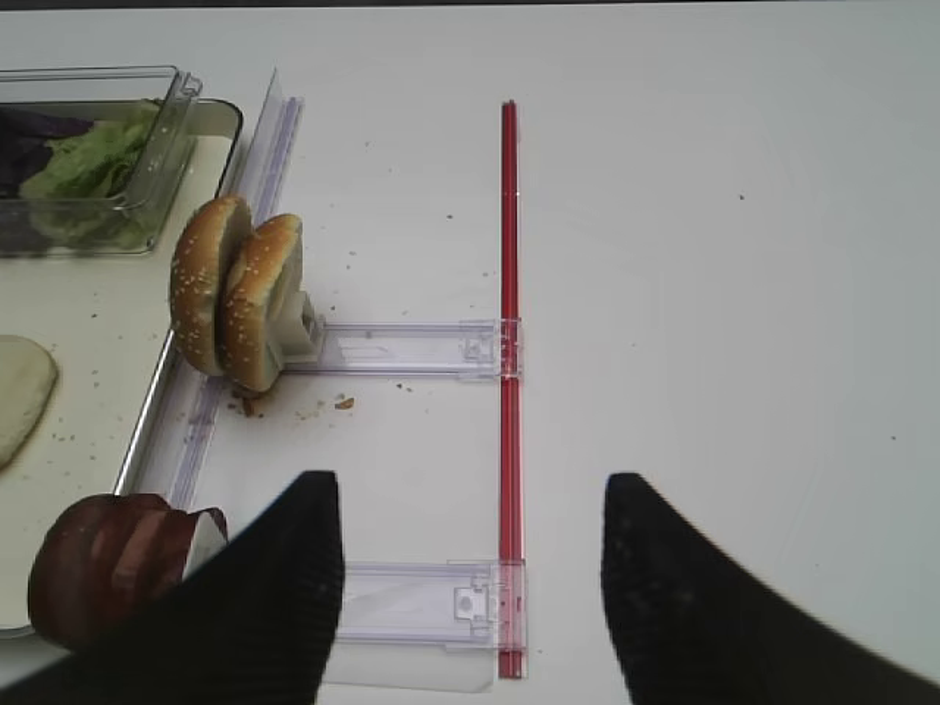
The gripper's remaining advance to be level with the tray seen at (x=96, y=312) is 29.6 cm.
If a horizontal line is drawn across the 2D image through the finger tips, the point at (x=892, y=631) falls below it.
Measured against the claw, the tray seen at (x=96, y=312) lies left.
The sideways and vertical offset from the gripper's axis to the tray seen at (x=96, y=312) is 21.7 cm to the left and 7.0 cm down.
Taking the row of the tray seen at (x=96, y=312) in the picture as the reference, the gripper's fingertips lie below it.
